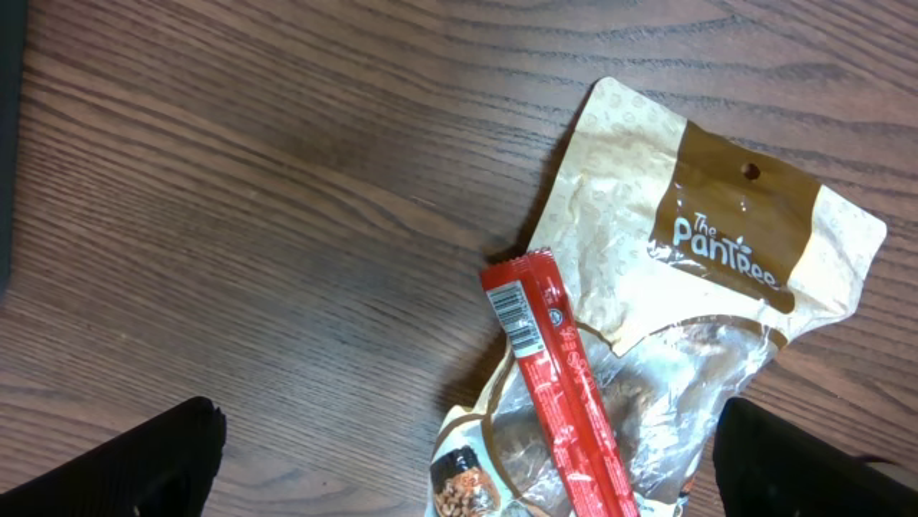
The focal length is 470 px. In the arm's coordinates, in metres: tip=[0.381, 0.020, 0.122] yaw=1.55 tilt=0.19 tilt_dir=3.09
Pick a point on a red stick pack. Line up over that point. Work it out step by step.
Red stick pack: at (524, 286)
Spot straight below the gripper: (457, 260)
Offset right in the picture: about 0.029 m
Offset up in the picture: about -0.006 m
Picture right, in the arm's axes = (cos(yaw), sin(yaw)) = (cos(1.55), sin(1.55)) = (0.021, 1.000)
Picture up, in the arm's axes = (-sin(yaw), cos(yaw)) = (-1.000, 0.021)
Move = offset right * picture right + offset up * picture up = 0.029 * (0.021, 1.000) + (-0.006) * (-1.000, 0.021) = (0.007, 0.029) m
Target = tip + move = (0.381, 0.020) + (0.007, 0.029) = (0.388, 0.049) m
Distance to move = sqrt(0.007^2 + 0.029^2) = 0.030 m
Lined up before moving (within 0.02 m)? 0.030 >= 0.02, so no
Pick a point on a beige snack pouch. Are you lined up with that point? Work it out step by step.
Beige snack pouch: at (715, 252)
Spot straight below the gripper: (457, 260)
Offset right in the picture: about 0.107 m
Offset up in the picture: about 0.011 m
Picture right, in the arm's axes = (cos(yaw), sin(yaw)) = (cos(1.55), sin(1.55)) = (0.021, 1.000)
Picture up, in the arm's axes = (-sin(yaw), cos(yaw)) = (-1.000, 0.021)
Move = offset right * picture right + offset up * picture up = 0.107 * (0.021, 1.000) + 0.011 * (-1.000, 0.021) = (-0.009, 0.107) m
Target = tip + move = (0.381, 0.020) + (-0.009, 0.107) = (0.372, 0.127) m
Distance to move = sqrt((-0.009)^2 + 0.107^2) = 0.107 m
Lined up (within 0.02 m)? 0.107 >= 0.02, so no
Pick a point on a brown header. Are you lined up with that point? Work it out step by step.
Brown header: at (735, 213)
Spot straight below the gripper: (457, 260)
Offset right in the picture: about 0.115 m
Offset up in the picture: about 0.026 m
Picture right, in the arm's axes = (cos(yaw), sin(yaw)) = (cos(1.55), sin(1.55)) = (0.021, 1.000)
Picture up, in the arm's axes = (-sin(yaw), cos(yaw)) = (-1.000, 0.021)
Move = offset right * picture right + offset up * picture up = 0.115 * (0.021, 1.000) + 0.026 * (-1.000, 0.021) = (-0.024, 0.116) m
Target = tip + move = (0.381, 0.020) + (-0.024, 0.116) = (0.357, 0.136) m
Distance to move = sqrt((-0.024)^2 + 0.116^2) = 0.118 m
Lined up (within 0.02 m)? 0.118 >= 0.02, so no
